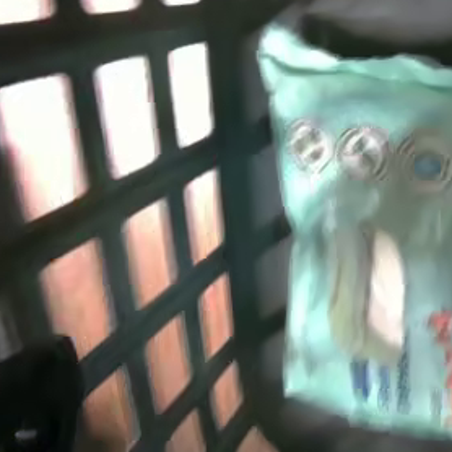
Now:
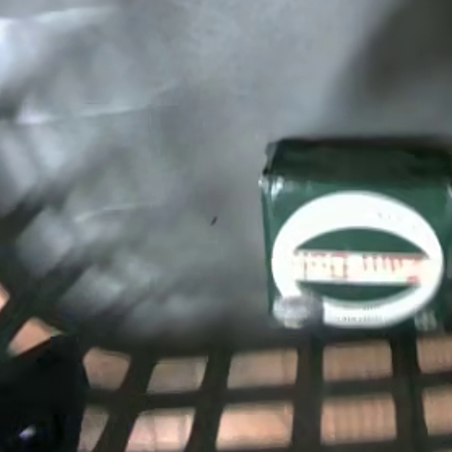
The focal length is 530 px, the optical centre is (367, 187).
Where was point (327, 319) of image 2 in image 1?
out of view
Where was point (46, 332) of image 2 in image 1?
[260, 442]
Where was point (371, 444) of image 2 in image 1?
out of view
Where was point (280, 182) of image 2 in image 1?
out of view
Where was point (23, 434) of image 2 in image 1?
on the gripper
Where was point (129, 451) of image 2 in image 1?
out of view
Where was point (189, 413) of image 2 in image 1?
out of view
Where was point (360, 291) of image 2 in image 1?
out of view
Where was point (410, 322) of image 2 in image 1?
out of view
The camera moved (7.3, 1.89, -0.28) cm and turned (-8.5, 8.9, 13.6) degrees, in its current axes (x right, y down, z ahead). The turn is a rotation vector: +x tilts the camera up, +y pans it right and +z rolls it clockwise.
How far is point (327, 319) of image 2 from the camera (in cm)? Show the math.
Same point in image 1: out of view, so can't triangulate
Depth ≈ 18.9 cm
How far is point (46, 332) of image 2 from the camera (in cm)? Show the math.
Same point in image 1: (260, 442)
Lens distortion: small
Without the rotation = (260, 442) rotated by (8.5, -8.9, -13.6) degrees = (234, 385)
Shift in x = 234 − 46 = 188 px
Pixels from centre = 234 − 367 = -133 px
Depth = (focal length × move right − pixels from centre × move ahead) / shift = (530 × 7.3 − (-133) × (-0.28)) / 188 = (3869 − 37.24) / 188 = 3831.76 / 188 = 20.4 cm
